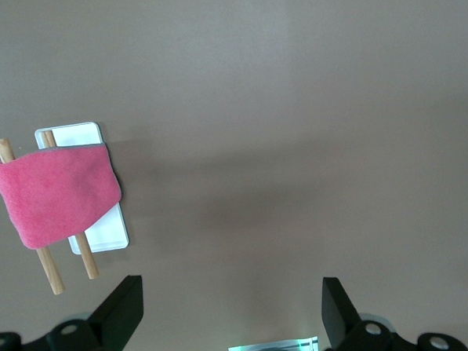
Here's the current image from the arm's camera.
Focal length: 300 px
How close are the fingertips to the pink-red towel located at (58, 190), distance-wise? Roughly is fine.
Answer:
approximately 0.39 meters
